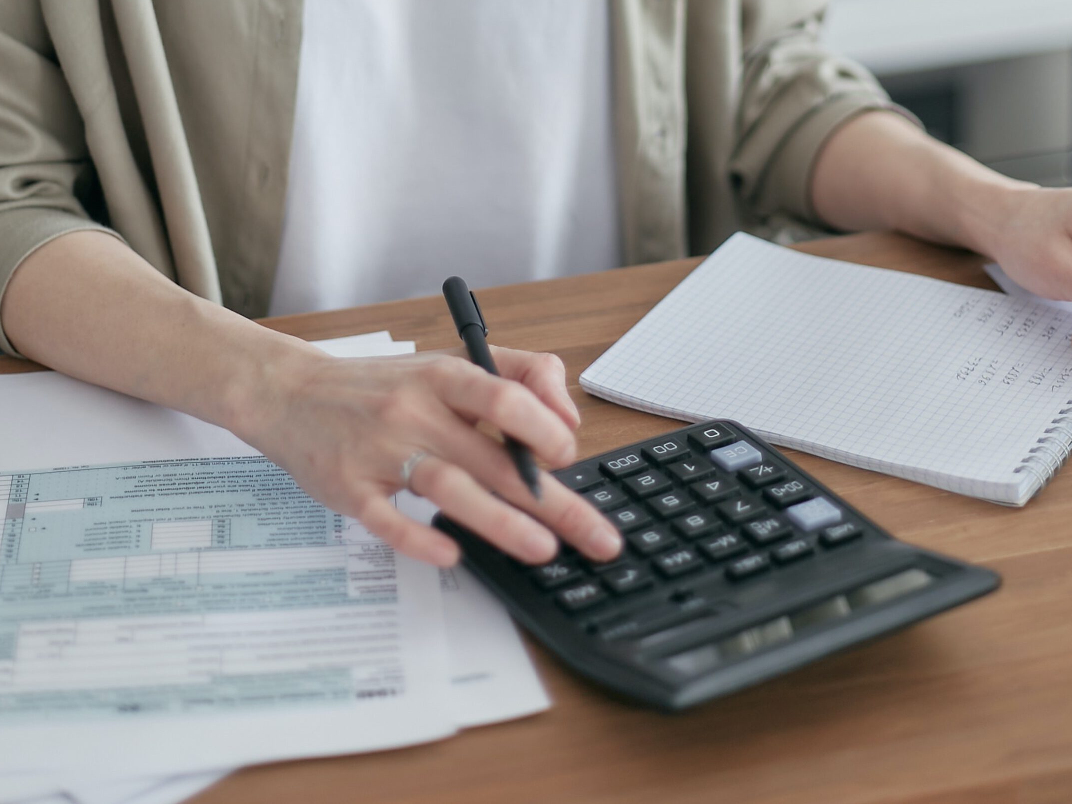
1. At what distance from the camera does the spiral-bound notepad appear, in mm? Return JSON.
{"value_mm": 741}
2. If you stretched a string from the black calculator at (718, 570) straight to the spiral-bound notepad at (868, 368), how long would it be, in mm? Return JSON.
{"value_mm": 172}
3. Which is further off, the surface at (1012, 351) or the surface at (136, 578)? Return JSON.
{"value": "surface at (1012, 351)"}
